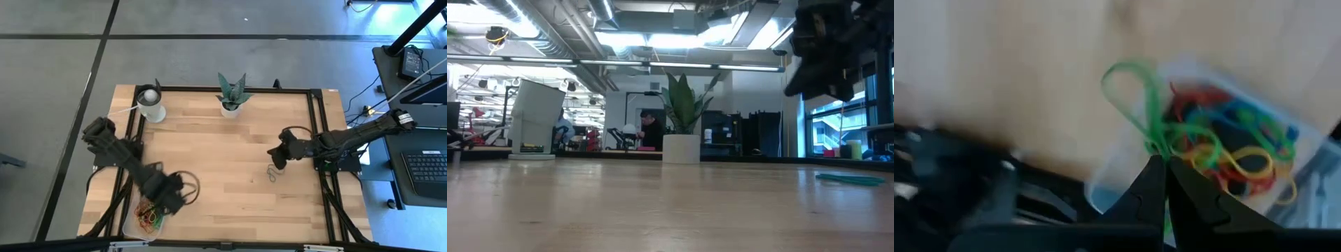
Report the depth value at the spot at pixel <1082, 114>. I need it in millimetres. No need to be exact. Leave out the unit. 278
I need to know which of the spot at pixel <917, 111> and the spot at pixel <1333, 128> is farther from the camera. spot at pixel <917, 111>
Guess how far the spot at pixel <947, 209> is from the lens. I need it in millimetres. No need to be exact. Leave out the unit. 268
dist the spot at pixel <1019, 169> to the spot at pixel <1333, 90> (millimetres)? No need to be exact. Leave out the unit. 321
